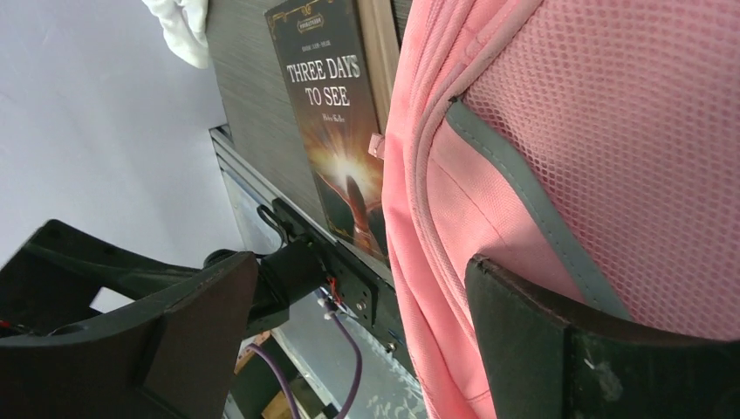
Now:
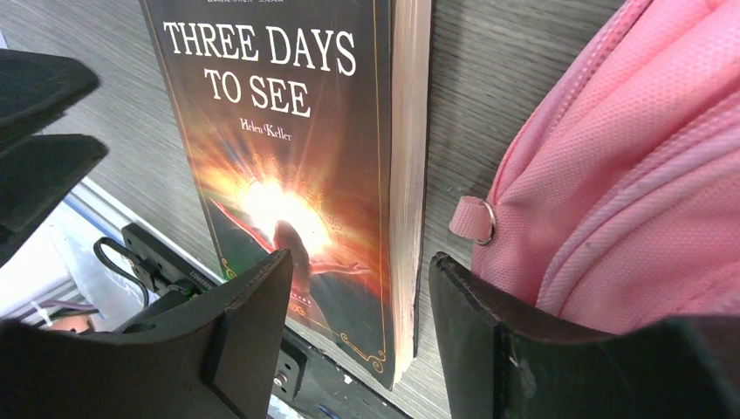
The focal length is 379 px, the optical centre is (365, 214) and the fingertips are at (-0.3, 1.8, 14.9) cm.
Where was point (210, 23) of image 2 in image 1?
[305, 62]
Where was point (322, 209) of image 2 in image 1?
[364, 162]
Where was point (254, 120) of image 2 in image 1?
[328, 114]
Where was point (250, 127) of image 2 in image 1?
[327, 118]
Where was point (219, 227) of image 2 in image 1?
[322, 191]
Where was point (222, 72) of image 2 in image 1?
[312, 88]
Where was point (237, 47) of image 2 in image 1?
[317, 73]
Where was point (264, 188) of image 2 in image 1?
[338, 156]
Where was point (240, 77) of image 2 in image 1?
[319, 89]
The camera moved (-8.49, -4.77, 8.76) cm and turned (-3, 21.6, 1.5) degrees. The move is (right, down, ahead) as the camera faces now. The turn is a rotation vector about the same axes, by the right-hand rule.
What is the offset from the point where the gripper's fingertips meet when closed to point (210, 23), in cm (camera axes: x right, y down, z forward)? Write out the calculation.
Match in image 1: (305, 62)
Lens distortion: small
Corrected for the turn = (305, 62) rotated by (3, -21.6, -1.5) degrees = (132, 17)
Disparity in x = 132 - 210 = -78 px
Pixels from centre = 132 - 365 = -233 px
Depth = (focal length * move right - pixels from centre * move ahead) / disparity = (379 * (-8.49) - (-233) * 8.76) / (-78) = (-3217.71 - (-2041.08)) / (-78) = -1176.63 / (-78) = 15.1 cm
Right of the camera = (x - centre x) * depth / focal length = (210 - 365) * 15.1 / 379 = -6.2 cm
Down from the camera = (y - centre y) * depth / focal length = (23 - 214) * 15.1 / 379 = -7.6 cm
From the fingertips = (right, down, depth) - fingertips = (-6.2, -7.6, 15.1) - (-0.3, 1.8, 14.9) = (-5.9, -9.4, 0.2) cm
Would closing now pinch that exact spot? no
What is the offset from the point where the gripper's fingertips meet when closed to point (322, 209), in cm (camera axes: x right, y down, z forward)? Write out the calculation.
Match in image 1: (364, 162)
Lens distortion: small
Corrected for the turn = (364, 162) rotated by (3, -21.6, -1.5) degrees = (211, 139)
Disparity in x = 211 - 322 = -111 px
Pixels from centre = 211 - 365 = -154 px
Depth = (focal length * move right - pixels from centre * move ahead) / disparity = (379 * (-8.49) - (-154) * 8.76) / (-111) = (-3217.71 - (-1349.04)) / (-111) = -1868.67 / (-111) = 16.8 cm
Right of the camera = (x - centre x) * depth / focal length = (322 - 365) * 16.8 / 379 = -1.9 cm
Down from the camera = (y - centre y) * depth / focal length = (209 - 214) * 16.8 / 379 = -0.2 cm
From the fingertips = (right, down, depth) - fingertips = (-1.9, -0.2, 16.8) - (-0.3, 1.8, 14.9) = (-1.6, -2.0, 1.9) cm
Would closing now pinch that exact spot? no
